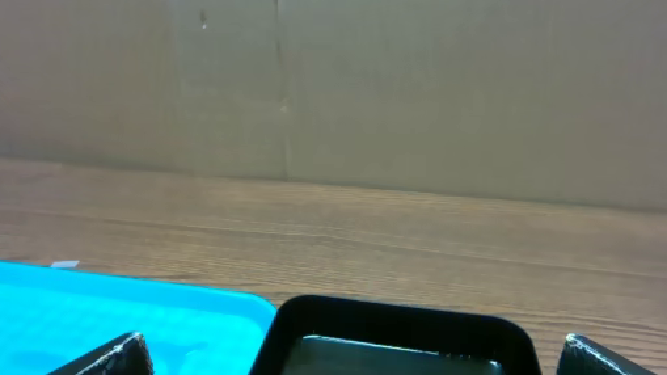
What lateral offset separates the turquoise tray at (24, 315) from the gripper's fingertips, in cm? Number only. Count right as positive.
-28.8
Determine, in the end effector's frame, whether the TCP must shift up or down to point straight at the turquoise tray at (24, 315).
down
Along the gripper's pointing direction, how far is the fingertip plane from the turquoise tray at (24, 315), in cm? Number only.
21.9
